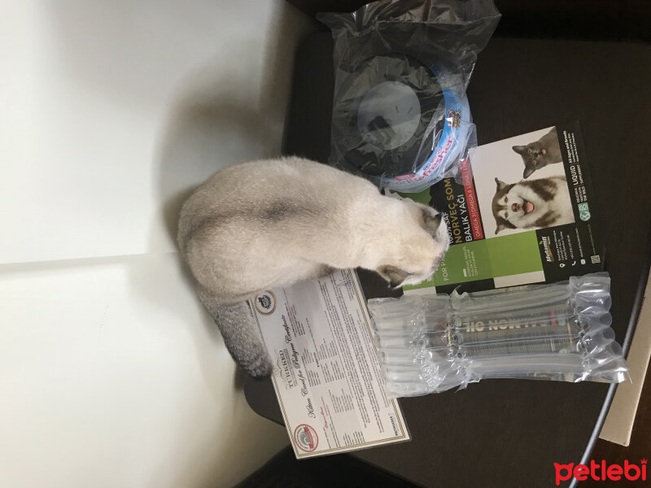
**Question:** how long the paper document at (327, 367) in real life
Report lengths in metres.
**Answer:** 0.287 m

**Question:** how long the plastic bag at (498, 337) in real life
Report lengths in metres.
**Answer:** 0.323 m

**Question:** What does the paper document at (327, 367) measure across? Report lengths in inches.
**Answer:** 6.9 in

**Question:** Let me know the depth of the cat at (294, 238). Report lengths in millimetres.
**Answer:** 777 mm

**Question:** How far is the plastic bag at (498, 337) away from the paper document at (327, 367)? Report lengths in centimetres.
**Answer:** 29.0 cm

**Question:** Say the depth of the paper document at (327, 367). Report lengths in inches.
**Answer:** 35.2 in

